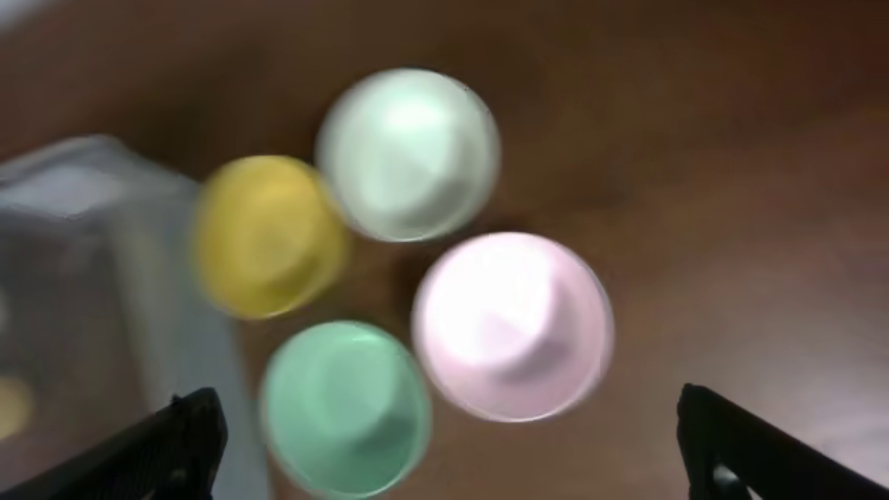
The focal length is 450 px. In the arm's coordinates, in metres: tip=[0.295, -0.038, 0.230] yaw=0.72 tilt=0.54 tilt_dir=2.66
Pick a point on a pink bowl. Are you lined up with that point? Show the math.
Pink bowl: at (514, 321)
Going straight down, the gripper lands at: (511, 321)
Error right in the picture: about 0.002 m
Error up in the picture: about -0.001 m
Picture right, in the arm's axes = (cos(yaw), sin(yaw)) = (cos(0.72), sin(0.72)) = (0.752, 0.659)
Picture up, in the arm's axes = (-sin(yaw), cos(yaw)) = (-0.659, 0.752)
Move = error right * picture right + error up * picture up = 0.002 * (0.752, 0.659) + (-0.001) * (-0.659, 0.752) = (0.002, 0.001) m
Target = tip + move = (0.295, -0.038) + (0.002, 0.001) = (0.297, -0.037) m
Distance to move = sqrt(0.002^2 + 0.001^2) = 0.002 m
Lined up (within 0.02 m)? 0.002 < 0.02, so yes
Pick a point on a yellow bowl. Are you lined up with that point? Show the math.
Yellow bowl: at (270, 229)
Going straight down, the gripper lands at: (511, 321)
Error right in the picture: about -0.199 m
Error up in the picture: about 0.070 m
Picture right, in the arm's axes = (cos(yaw), sin(yaw)) = (cos(0.72), sin(0.72)) = (0.752, 0.659)
Picture up, in the arm's axes = (-sin(yaw), cos(yaw)) = (-0.659, 0.752)
Move = error right * picture right + error up * picture up = -0.199 * (0.752, 0.659) + 0.070 * (-0.659, 0.752) = (-0.196, -0.079) m
Target = tip + move = (0.295, -0.038) + (-0.196, -0.079) = (0.099, -0.117) m
Distance to move = sqrt((-0.196)^2 + (-0.079)^2) = 0.211 m
Lined up (within 0.02 m)? 0.211 >= 0.02, so no
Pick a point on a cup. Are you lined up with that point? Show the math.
Cup: at (347, 409)
Going straight down, the gripper lands at: (511, 321)
Error right in the picture: about -0.127 m
Error up in the picture: about -0.072 m
Picture right, in the arm's axes = (cos(yaw), sin(yaw)) = (cos(0.72), sin(0.72)) = (0.752, 0.659)
Picture up, in the arm's axes = (-sin(yaw), cos(yaw)) = (-0.659, 0.752)
Move = error right * picture right + error up * picture up = -0.127 * (0.752, 0.659) + (-0.072) * (-0.659, 0.752) = (-0.048, -0.138) m
Target = tip + move = (0.295, -0.038) + (-0.048, -0.138) = (0.247, -0.176) m
Distance to move = sqrt((-0.048)^2 + (-0.138)^2) = 0.146 m
Lined up (within 0.02 m)? 0.146 >= 0.02, so no
